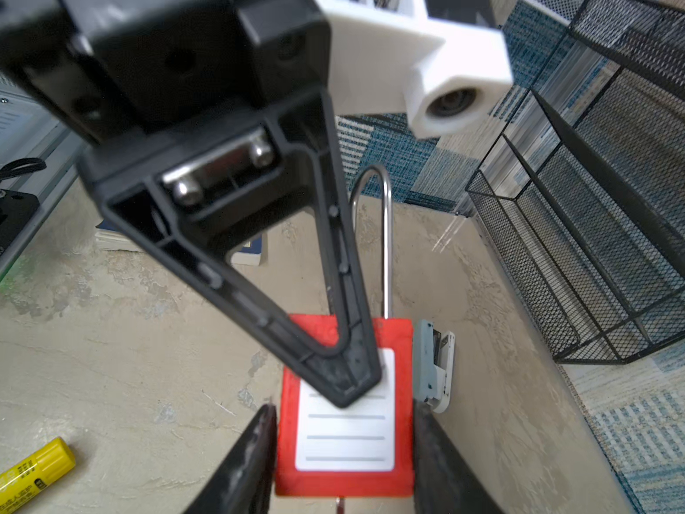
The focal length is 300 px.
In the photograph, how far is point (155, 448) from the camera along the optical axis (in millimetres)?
257

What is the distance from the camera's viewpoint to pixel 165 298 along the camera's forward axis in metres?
0.34

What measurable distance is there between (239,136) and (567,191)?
0.61 m

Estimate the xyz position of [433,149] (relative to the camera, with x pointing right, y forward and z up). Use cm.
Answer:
(19.0, 61.9, 21.0)

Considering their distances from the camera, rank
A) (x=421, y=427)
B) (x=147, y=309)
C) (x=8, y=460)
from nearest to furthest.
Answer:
(x=421, y=427)
(x=8, y=460)
(x=147, y=309)

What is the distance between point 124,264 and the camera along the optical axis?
0.35 m

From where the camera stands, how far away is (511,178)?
2.035 feet

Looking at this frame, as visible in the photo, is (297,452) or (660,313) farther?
(660,313)

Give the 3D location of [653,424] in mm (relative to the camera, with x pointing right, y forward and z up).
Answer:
(399, 382, -201)

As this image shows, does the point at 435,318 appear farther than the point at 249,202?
Yes

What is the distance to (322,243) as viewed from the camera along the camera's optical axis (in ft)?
0.29

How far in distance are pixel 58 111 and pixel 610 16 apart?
58.0 centimetres

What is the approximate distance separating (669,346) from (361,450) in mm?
515

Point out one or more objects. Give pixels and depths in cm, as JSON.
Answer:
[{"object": "red padlock", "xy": [344, 483], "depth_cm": 7.6}, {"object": "tabletop", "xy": [108, 360], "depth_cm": 28.5}, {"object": "yellow glue stick", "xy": [7, 483], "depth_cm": 20.2}]

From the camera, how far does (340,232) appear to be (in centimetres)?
8.7

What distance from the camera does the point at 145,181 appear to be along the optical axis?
0.233 feet

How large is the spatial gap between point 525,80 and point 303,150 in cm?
63.2

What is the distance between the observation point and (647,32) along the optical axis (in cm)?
40.0
